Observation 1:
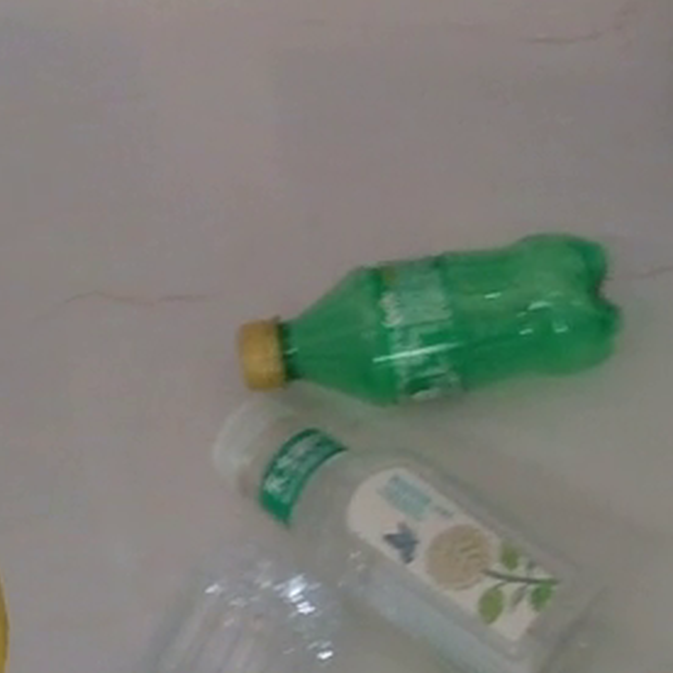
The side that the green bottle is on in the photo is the right.
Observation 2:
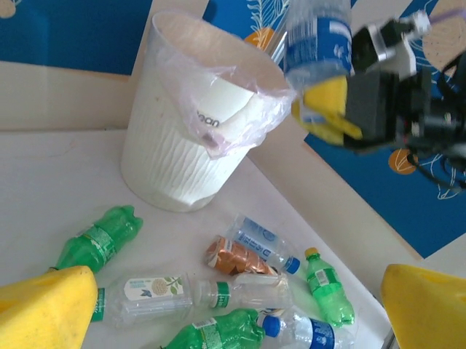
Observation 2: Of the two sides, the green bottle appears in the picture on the left.
